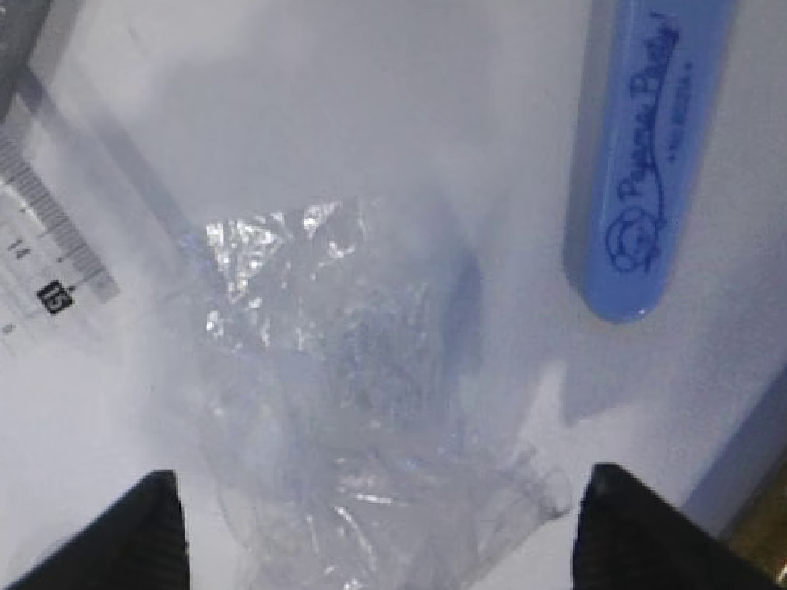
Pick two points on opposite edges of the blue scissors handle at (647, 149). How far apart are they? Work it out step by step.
Physical span ≈ 1.7 cm
Endpoints: (600, 143), (701, 156)
Span in pixels = √((701 − 600)² + (156 − 143)²) = 102 px
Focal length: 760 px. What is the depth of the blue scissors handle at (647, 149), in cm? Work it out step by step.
Depth = focal length × physical span ÷ span in pixels = 760 × 1.7 ÷ 102 = 12.7 cm
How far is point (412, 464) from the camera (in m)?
0.156
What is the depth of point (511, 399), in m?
0.151
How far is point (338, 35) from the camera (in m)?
0.135
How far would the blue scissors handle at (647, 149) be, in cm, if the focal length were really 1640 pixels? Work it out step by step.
Depth = focal length × physical span ÷ span in pixels = 1640 × 1.7 ÷ 102 = 27.3 cm
